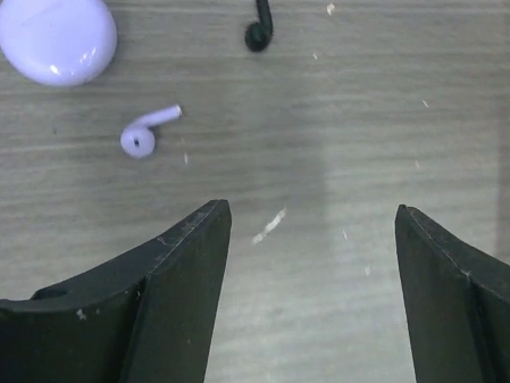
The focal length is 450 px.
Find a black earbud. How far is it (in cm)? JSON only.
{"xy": [258, 22], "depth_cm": 23.0}
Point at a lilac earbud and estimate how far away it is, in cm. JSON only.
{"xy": [149, 132], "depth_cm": 21.5}
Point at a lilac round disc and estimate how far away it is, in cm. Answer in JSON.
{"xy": [56, 32], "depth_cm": 19.3}
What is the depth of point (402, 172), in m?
0.25
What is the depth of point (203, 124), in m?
0.23
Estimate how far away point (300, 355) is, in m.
0.24
